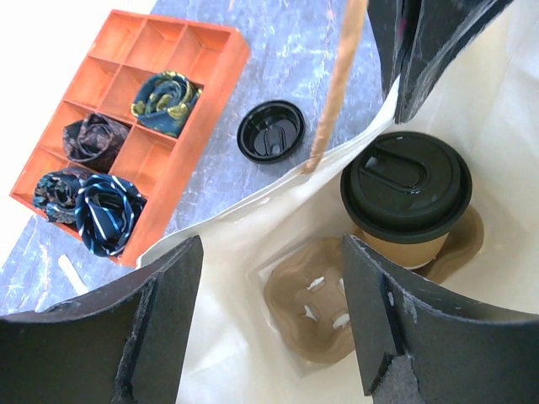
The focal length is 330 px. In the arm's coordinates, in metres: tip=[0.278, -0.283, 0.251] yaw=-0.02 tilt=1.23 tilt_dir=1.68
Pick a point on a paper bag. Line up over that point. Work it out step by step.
Paper bag: pixel (480, 108)
Spot straight below the gripper: (347, 284)
Error right in the image ≈ 0.116 m
Error up in the image ≈ 0.095 m
Image right, in the arm's axes = (cos(yaw), sin(yaw)) = (cos(-0.02), sin(-0.02)) = (1.000, -0.020)
Image up, in the arm's axes = (-sin(yaw), cos(yaw)) = (0.020, 1.000)
Move = error right · image right + error up · image up = 0.116 · (1.000, -0.020) + 0.095 · (0.020, 1.000) = (0.118, 0.093) m
Goal = tip + move = (0.278, -0.283) + (0.118, 0.093) = (0.396, -0.190) m
Distance to move = √(0.118² + 0.093²) = 0.150 m
Already lined up (within 0.02 m)? 0.150 ≥ 0.02, so no
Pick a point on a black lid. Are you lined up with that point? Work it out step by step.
Black lid: pixel (272, 130)
Spot straight below the gripper: (347, 284)
Error right in the image ≈ -0.079 m
Error up in the image ≈ 0.200 m
Image right, in the arm's axes = (cos(yaw), sin(yaw)) = (cos(-0.02), sin(-0.02)) = (1.000, -0.020)
Image up, in the arm's axes = (-sin(yaw), cos(yaw)) = (0.020, 1.000)
Move = error right · image right + error up · image up = -0.079 · (1.000, -0.020) + 0.200 · (0.020, 1.000) = (-0.075, 0.202) m
Goal = tip + move = (0.278, -0.283) + (-0.075, 0.202) = (0.203, -0.081) m
Distance to move = √((-0.075)² + 0.202²) = 0.215 m
Lined up (within 0.02 m)? 0.215 ≥ 0.02, so no
